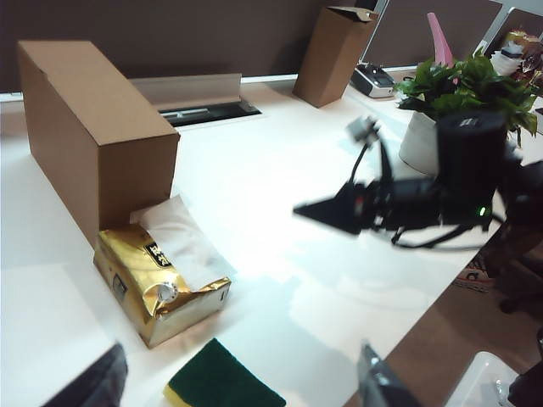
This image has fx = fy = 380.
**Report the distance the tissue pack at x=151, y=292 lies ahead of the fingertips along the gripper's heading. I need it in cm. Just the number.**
24.4

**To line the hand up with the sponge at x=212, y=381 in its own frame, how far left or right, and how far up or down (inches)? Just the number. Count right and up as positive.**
-2.3, -10.3

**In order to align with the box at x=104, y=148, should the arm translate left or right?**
left

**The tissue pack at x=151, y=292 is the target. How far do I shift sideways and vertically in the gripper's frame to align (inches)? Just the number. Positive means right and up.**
-5.0, -7.8

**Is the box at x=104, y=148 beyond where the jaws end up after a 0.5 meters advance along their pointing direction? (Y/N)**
N.

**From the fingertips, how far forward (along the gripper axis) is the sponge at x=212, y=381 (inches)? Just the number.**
7.3

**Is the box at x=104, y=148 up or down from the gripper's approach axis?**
down

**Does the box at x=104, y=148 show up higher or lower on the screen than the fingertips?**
Higher.

